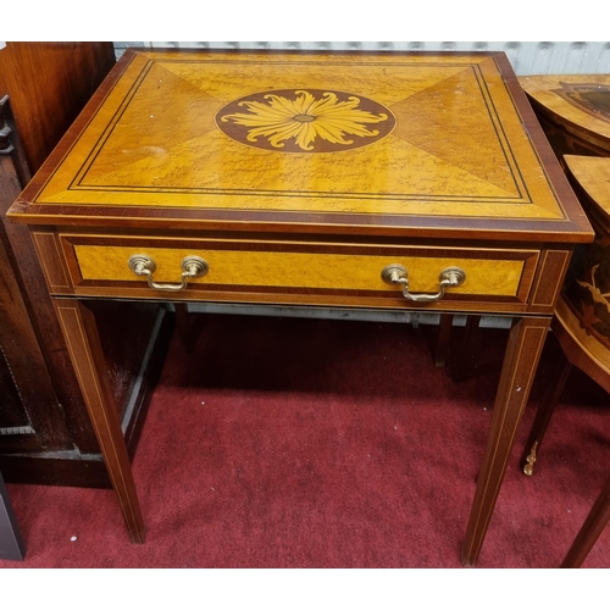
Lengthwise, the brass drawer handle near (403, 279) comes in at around 0.10m.
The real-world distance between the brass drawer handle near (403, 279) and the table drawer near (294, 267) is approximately 0.13m.
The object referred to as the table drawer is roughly 0.56m long.
